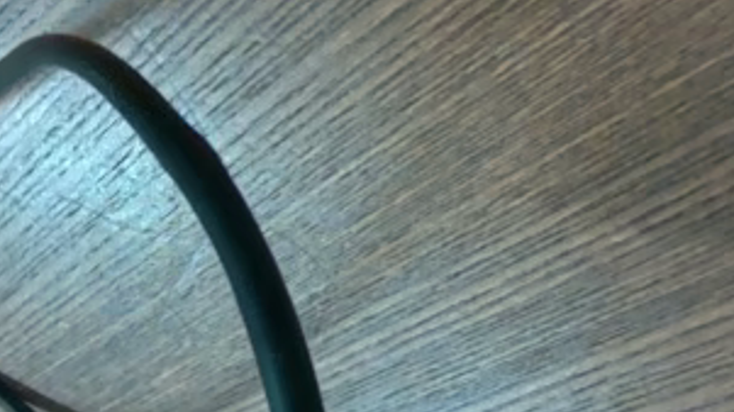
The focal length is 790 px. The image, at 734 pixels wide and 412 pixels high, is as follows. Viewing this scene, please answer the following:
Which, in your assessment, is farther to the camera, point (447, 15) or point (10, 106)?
point (10, 106)

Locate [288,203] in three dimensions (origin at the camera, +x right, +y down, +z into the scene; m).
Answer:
(-0.014, -0.001, 0.141)

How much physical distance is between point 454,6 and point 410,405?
0.247ft

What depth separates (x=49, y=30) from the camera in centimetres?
13.9

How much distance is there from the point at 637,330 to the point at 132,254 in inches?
3.69

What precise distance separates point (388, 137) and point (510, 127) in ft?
0.07

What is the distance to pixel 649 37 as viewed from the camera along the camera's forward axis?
4.50 inches

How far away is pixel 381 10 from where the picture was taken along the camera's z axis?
122 mm

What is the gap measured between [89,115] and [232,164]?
1.16 inches

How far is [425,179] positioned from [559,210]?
22 millimetres

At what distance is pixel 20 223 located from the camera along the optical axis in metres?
0.16

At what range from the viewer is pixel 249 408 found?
16.3 cm

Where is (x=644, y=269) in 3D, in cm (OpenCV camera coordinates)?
(4.4, 1.0, 12.9)

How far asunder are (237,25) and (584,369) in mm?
83

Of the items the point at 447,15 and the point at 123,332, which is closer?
the point at 447,15

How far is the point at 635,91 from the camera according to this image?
118mm

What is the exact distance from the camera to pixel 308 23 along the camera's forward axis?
4.97 inches

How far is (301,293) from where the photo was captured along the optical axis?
0.485 ft

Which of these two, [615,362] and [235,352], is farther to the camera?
[235,352]

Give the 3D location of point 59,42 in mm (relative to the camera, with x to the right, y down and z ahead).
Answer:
(-55, -29, 138)

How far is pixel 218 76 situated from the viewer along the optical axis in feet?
0.44
